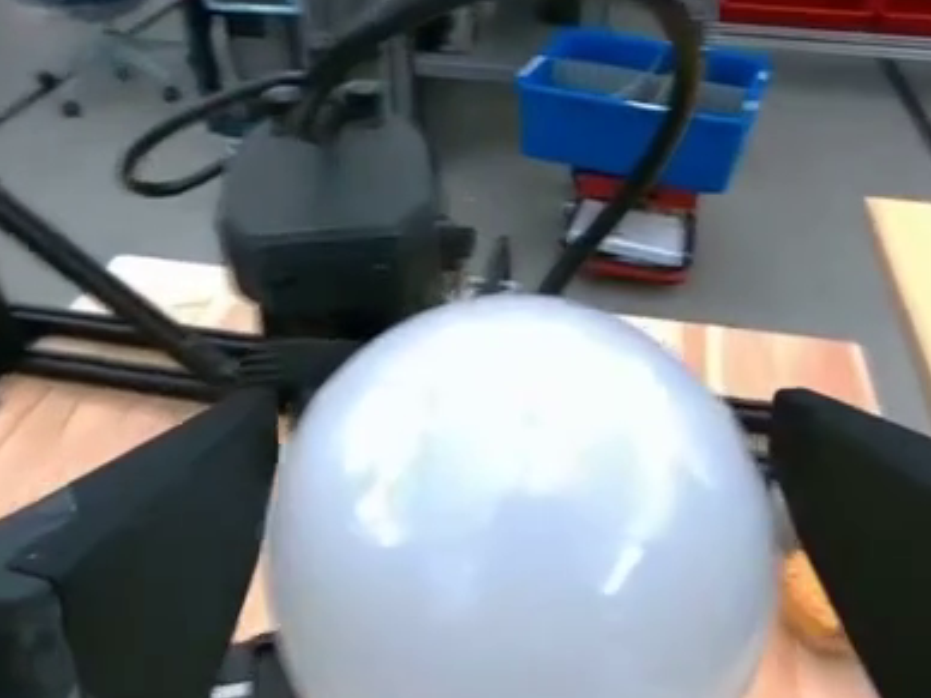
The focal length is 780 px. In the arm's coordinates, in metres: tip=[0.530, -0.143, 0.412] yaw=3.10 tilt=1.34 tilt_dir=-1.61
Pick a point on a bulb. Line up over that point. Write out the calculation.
Bulb: pixel (509, 497)
Where the gripper would land: (530, 417)
Offset right in the picture ≈ -0.004 m
Offset up in the picture ≈ -0.021 m
Picture right, in the arm's axes = (cos(yaw), sin(yaw)) = (cos(3.10), sin(3.10)) = (-0.999, 0.042)
Picture up, in the arm's axes = (-sin(yaw), cos(yaw)) = (-0.042, -0.999)
Move = offset right × picture right + offset up × picture up = -0.004 × (-0.999, 0.042) + (-0.021) × (-0.042, -0.999) = (0.005, 0.021) m
New position = tip + move = (0.530, -0.143) + (0.005, 0.021) = (0.535, -0.122) m
Distance to move = √(0.005² + 0.021²) = 0.022 m
Already lined up (within 0.02 m)? 0.022 ≥ 0.02, so no
